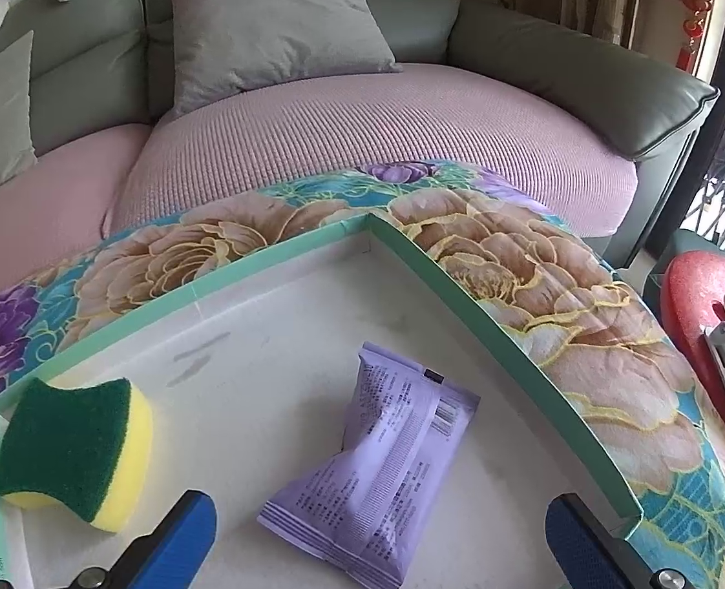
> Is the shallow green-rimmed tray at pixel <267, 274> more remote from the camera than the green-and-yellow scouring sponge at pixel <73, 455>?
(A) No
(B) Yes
(B)
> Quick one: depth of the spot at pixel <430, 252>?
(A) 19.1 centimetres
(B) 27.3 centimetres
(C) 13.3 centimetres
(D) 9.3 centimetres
(B)
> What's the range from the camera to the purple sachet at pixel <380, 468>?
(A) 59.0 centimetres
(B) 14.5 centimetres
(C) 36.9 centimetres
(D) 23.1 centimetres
(B)
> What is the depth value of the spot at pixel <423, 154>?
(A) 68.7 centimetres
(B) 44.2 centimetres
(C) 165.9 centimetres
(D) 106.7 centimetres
(B)
